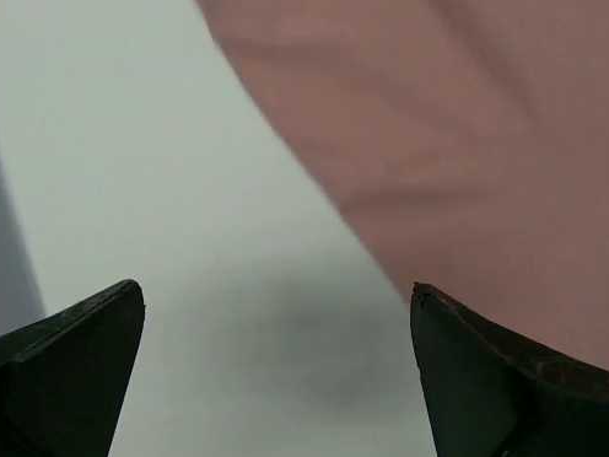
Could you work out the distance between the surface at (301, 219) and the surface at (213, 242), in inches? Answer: Approximately 2.4 inches
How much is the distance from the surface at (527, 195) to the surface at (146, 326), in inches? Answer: Approximately 10.1 inches
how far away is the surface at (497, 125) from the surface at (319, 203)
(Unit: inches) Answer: Approximately 4.3 inches
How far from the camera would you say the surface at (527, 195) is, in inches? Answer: Approximately 10.9 inches
